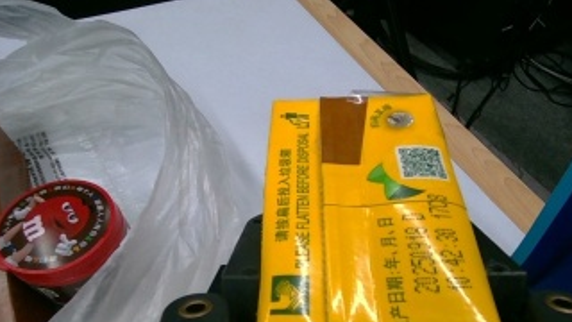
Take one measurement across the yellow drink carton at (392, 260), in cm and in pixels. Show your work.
Real size ≈ 4.0 cm
Opposite edges: (261, 260), (481, 260)
Apparent size = 481 − 261 = 220 px
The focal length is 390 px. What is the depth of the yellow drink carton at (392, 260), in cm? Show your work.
Depth = focal length × real size ÷ apparent size = 390 × 4.0 ÷ 220 = 7.1 cm
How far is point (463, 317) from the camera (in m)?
0.064
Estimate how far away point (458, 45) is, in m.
1.539
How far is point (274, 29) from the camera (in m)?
0.476
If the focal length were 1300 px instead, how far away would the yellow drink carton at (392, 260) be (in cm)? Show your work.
Depth = focal length × real size ÷ apparent size = 1300 × 4.0 ÷ 220 = 23.6 cm
